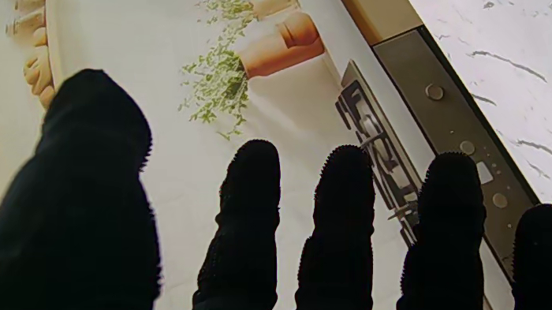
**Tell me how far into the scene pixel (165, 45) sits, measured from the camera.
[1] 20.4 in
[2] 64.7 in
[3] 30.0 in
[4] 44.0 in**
3

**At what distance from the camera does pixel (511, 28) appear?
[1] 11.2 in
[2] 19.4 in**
1

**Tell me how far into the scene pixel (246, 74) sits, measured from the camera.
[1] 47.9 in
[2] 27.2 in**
2

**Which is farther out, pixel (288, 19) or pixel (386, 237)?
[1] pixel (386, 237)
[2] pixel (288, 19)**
2

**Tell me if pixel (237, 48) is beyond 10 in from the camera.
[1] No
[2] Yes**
2

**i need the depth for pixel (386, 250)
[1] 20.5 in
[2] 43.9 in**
1

